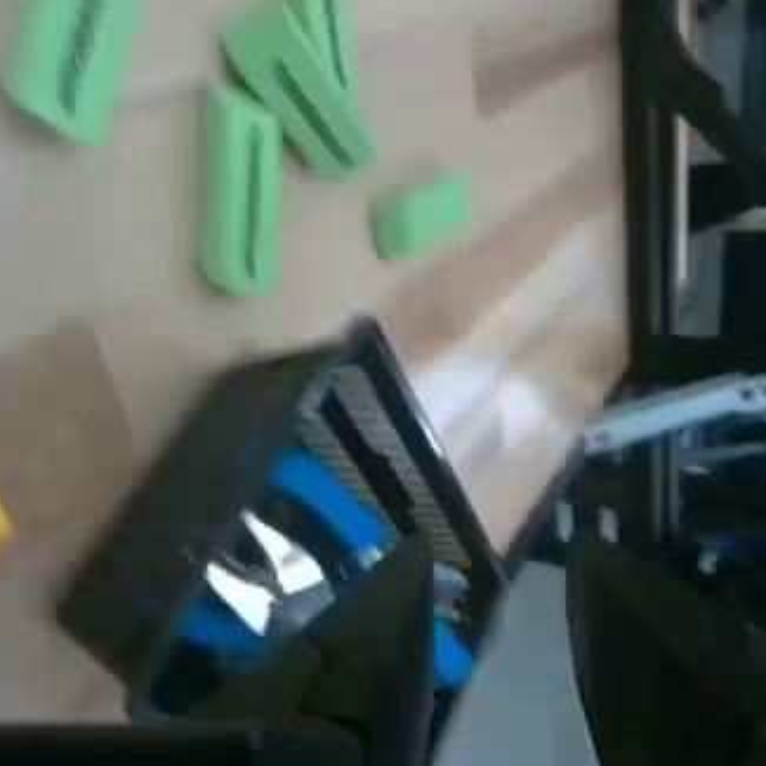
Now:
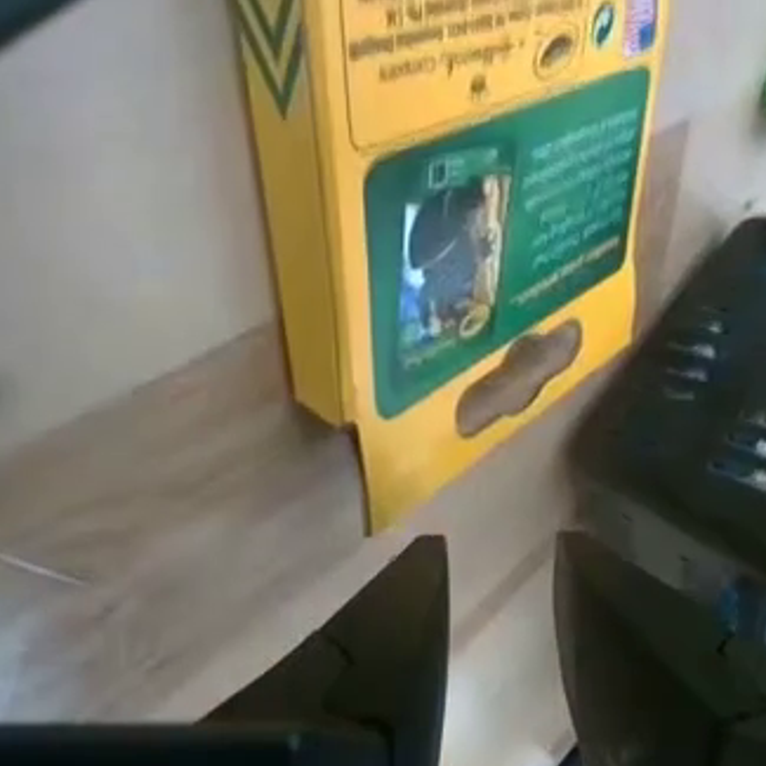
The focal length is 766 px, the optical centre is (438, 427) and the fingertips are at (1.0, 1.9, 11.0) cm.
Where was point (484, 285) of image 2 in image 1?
out of view
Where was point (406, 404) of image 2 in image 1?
out of view
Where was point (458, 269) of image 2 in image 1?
out of view
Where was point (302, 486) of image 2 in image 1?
out of view
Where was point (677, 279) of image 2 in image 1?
[163, 431]
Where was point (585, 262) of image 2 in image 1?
out of view
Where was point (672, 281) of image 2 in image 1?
[154, 436]
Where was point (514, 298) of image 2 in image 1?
out of view
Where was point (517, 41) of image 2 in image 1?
out of view
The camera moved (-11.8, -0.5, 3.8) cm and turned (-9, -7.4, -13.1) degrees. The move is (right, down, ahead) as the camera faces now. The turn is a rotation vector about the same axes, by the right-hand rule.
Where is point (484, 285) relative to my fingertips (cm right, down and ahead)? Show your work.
Same point in image 1: out of view, so can't triangulate
Estimated depth ≈ 10.6 cm
Right of the camera = (x - centre x) × depth / focal length = (484 - 438) × 10.6 / 766 = 0.6 cm
Down from the camera = (y - centre y) × depth / focal length = (285 - 427) × 10.6 / 766 = -2.0 cm
Offset = (right, down, depth) - fingertips = (0.6, -2.0, 10.6) - (1.0, 1.9, 11.0) = (-0.4, -3.9, -0.4) cm
If I closed now, would that point be between the fingertips? no
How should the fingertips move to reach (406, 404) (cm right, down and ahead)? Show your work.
Same point in image 1: out of view, so can't triangulate
Estimated depth ≈ 10.3 cm
Right of the camera = (x - centre x) × depth / focal length = (406 - 438) × 10.3 / 766 = -0.4 cm
Down from the camera = (y - centre y) × depth / focal length = (404 - 427) × 10.3 / 766 = -0.3 cm
Offset = (right, down, depth) - fingertips = (-0.4, -0.3, 10.3) - (1.0, 1.9, 11.0) = (-1.4, -2.2, -0.7) cm
If I closed now, would that point be between the fingertips? no
